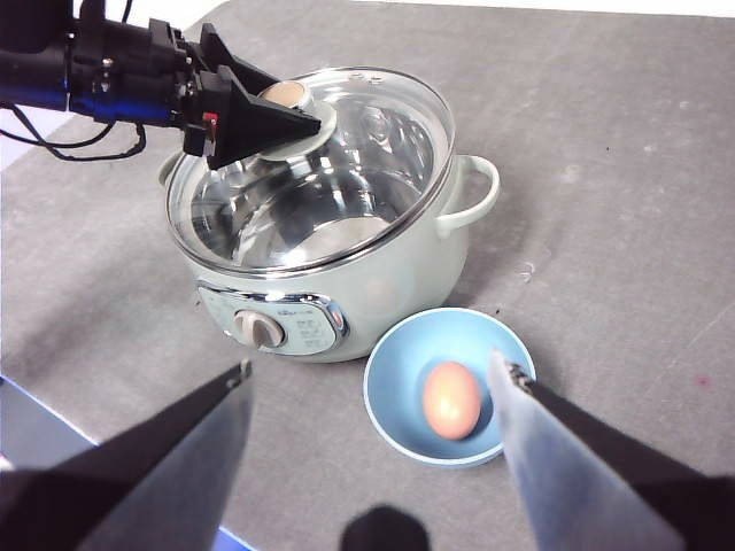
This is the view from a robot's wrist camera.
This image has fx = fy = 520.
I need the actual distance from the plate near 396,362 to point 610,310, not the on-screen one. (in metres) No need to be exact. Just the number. 0.18
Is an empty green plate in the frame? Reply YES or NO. NO.
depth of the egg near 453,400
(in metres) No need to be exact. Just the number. 0.37
